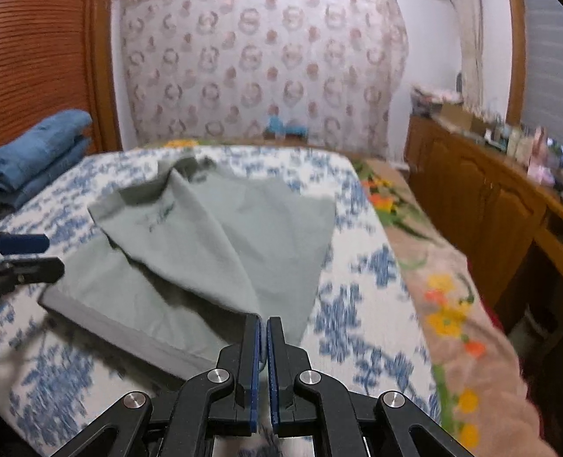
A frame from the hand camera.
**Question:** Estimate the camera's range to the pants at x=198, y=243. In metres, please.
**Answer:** 0.199 metres from the camera.

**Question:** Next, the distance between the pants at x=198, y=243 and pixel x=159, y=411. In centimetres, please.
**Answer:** 14.9 centimetres or so.

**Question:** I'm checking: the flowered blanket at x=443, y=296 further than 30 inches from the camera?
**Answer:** no

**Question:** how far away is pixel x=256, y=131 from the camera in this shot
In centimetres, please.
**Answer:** About 210.7 centimetres from the camera.

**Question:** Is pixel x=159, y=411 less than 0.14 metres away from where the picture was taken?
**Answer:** yes

